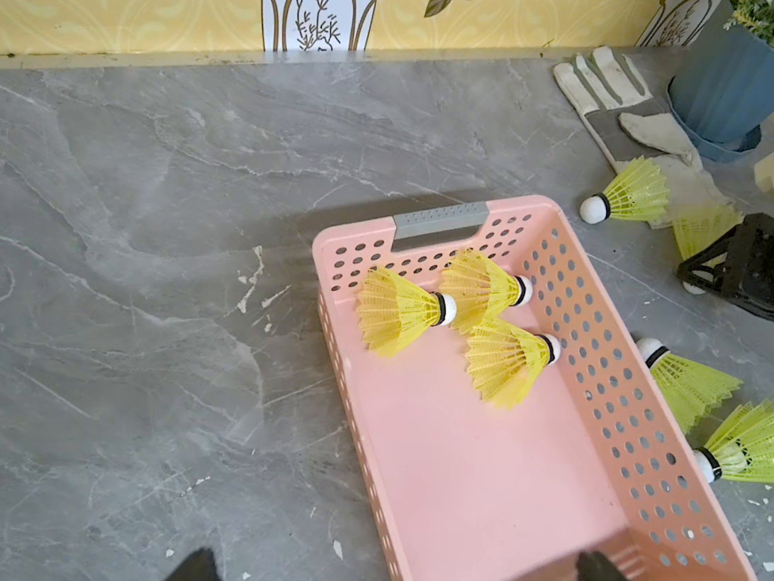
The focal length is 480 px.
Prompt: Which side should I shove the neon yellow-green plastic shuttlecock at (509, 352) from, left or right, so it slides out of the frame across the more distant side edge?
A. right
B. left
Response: A

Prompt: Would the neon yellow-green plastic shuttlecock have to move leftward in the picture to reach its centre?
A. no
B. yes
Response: B

